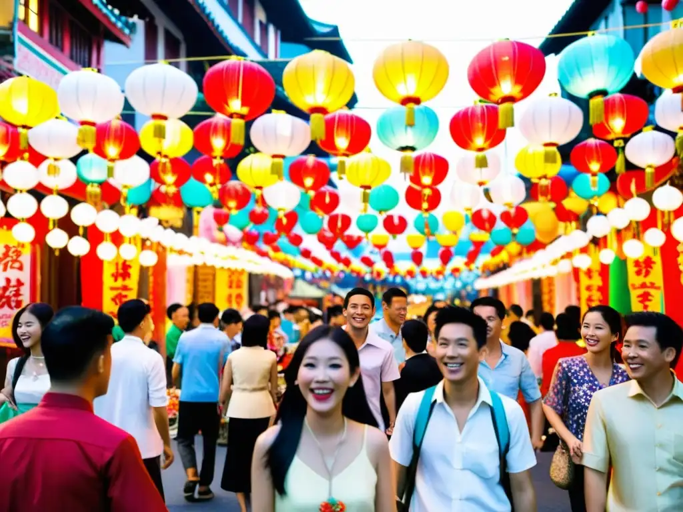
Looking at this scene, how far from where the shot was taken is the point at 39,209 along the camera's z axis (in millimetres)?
10938

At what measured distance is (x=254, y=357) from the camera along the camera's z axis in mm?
6402

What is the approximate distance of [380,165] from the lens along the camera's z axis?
946 centimetres

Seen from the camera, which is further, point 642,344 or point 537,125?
point 537,125

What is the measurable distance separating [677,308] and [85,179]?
8.34 m

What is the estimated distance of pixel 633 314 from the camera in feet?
10.9

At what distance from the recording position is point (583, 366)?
14.1ft

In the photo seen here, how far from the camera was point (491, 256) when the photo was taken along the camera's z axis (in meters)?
25.2

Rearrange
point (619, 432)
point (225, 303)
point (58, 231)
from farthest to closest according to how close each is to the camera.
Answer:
point (225, 303), point (58, 231), point (619, 432)

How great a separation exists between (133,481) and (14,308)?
27.6 ft

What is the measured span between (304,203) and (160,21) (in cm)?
521

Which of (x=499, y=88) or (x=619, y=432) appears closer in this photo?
(x=619, y=432)

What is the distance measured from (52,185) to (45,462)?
734cm

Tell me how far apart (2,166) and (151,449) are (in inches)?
261

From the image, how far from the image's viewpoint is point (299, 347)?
2.53 meters

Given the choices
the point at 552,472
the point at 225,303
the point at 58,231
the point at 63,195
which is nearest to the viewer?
the point at 552,472

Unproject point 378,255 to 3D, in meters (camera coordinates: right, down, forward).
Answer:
(1.81, -0.02, 35.25)

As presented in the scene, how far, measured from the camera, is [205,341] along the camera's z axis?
287 inches

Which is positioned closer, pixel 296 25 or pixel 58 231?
pixel 58 231

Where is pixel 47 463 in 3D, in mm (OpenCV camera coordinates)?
(-846, 596, 2082)

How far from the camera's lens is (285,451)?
240 centimetres

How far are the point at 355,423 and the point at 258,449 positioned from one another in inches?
13.8

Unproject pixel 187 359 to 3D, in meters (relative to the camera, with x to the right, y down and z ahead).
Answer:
(-1.55, 1.04, 7.25)
